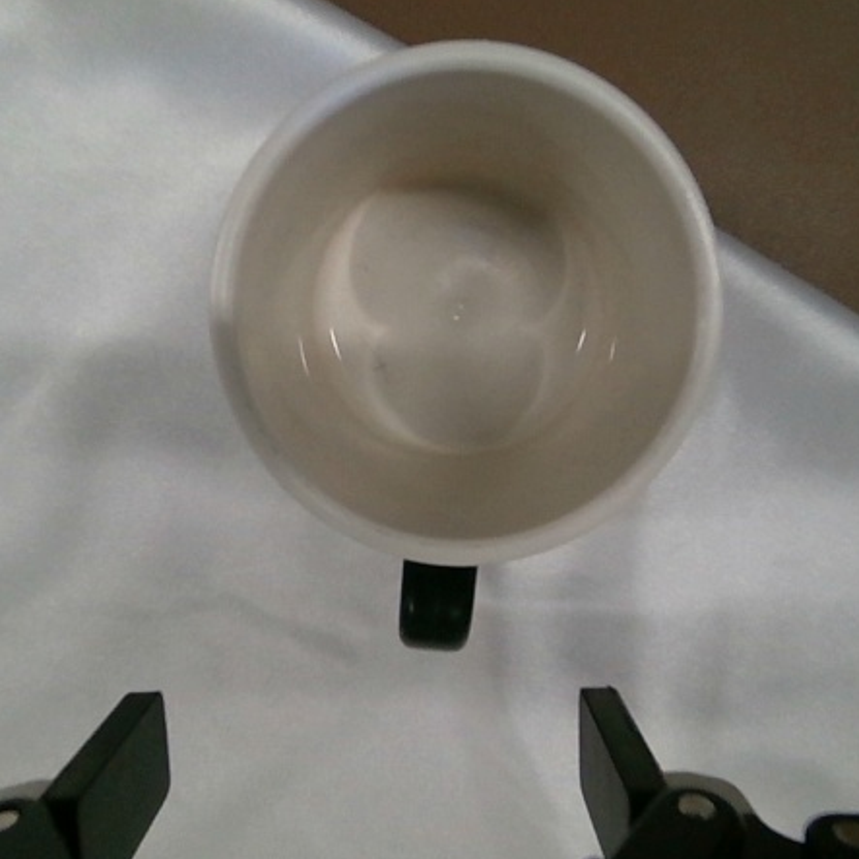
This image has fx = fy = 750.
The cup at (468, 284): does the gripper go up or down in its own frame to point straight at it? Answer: up
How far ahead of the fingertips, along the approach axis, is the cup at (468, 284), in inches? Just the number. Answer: 2.5
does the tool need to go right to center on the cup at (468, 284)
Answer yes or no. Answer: Yes
